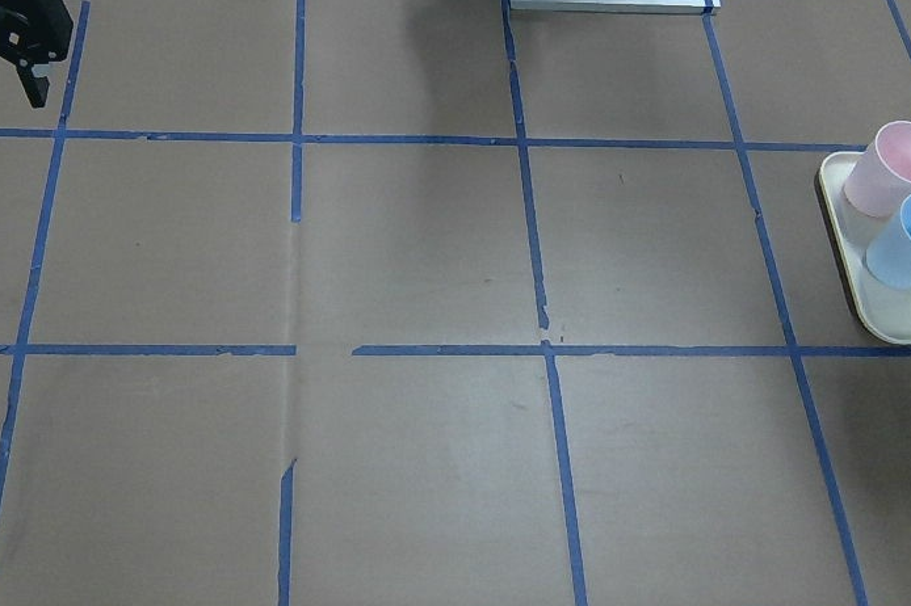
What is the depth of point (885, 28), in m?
1.090
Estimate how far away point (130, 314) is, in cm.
86.3
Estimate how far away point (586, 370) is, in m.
0.858
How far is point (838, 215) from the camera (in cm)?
94.8
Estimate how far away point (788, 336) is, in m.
0.878
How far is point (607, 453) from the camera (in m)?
0.820
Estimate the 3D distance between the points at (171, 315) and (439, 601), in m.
0.350
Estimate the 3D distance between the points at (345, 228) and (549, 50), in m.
0.329
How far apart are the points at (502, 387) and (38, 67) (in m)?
0.503
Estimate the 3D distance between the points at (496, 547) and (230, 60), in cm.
58.0
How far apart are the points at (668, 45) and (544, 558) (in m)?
0.599
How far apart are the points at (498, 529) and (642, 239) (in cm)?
33.3
